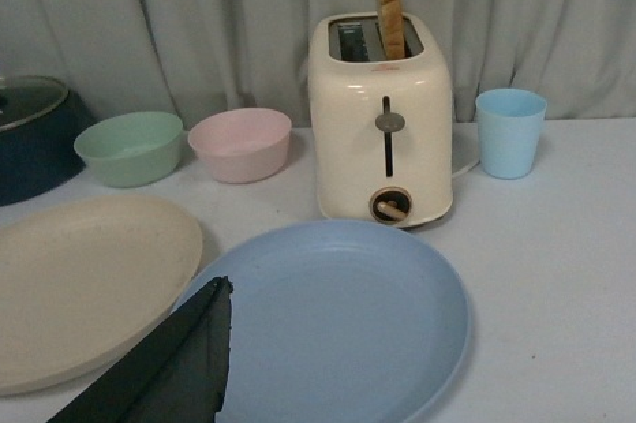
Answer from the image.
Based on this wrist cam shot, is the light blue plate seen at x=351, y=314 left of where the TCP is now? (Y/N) Y
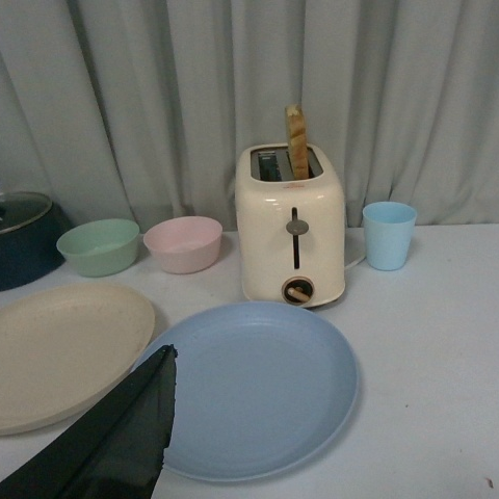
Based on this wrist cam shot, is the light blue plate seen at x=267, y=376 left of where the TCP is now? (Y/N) Y
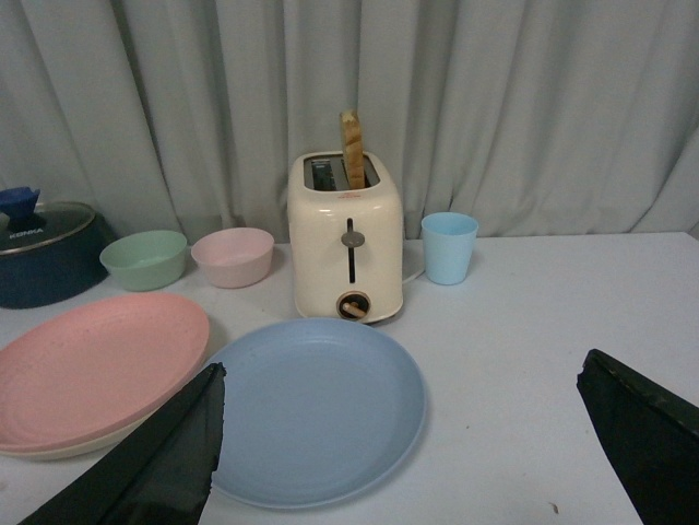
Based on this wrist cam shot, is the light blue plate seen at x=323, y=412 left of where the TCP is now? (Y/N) Y
